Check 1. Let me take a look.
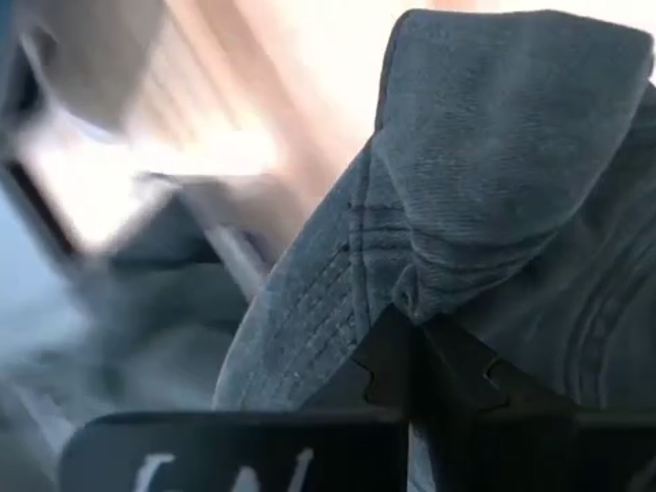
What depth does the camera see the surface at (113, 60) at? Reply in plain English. The surface at (113, 60) sits about 0.370 metres away.
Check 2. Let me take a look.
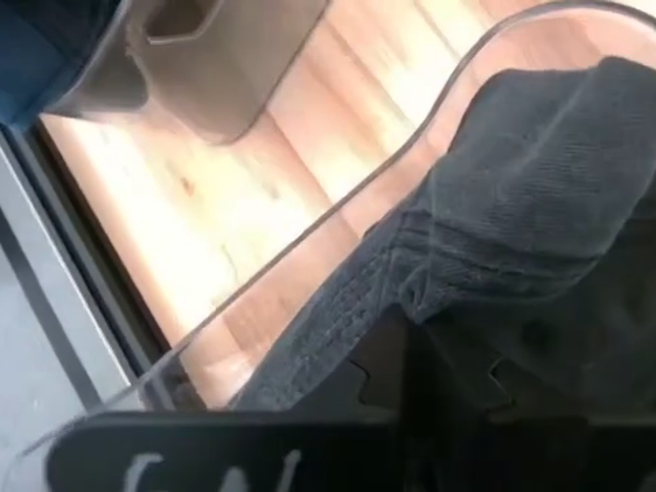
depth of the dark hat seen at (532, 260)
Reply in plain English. I'd estimate 0.086 metres.
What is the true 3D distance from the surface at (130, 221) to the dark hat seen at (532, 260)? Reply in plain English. About 0.258 metres.
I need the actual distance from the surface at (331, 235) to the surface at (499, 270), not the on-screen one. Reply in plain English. The distance is about 0.151 metres.
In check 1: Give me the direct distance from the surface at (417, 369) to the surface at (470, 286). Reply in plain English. Looks like 0.021 metres.
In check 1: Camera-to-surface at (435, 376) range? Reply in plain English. 0.077 metres, roughly.
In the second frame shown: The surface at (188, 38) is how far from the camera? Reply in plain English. The depth is 0.183 metres.
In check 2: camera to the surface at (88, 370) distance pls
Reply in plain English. The depth is 1.475 metres.
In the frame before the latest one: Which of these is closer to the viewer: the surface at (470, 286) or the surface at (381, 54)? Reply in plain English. The surface at (470, 286), it seems.
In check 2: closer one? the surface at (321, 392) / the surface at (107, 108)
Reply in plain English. That would be the surface at (321, 392).
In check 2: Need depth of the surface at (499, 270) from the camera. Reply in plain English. Approximately 0.088 metres.
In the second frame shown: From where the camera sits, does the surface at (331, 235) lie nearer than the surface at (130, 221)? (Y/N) Y
